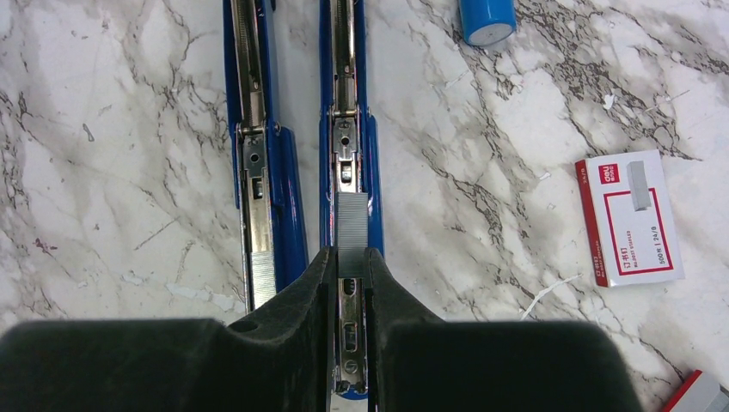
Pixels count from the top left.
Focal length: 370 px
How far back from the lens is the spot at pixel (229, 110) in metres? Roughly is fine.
Looks like 0.19 metres.
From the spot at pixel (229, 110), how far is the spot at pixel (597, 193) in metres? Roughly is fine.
They're about 0.20 metres apart.
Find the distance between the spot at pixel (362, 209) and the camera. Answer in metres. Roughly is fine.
Somewhere near 0.15 metres.
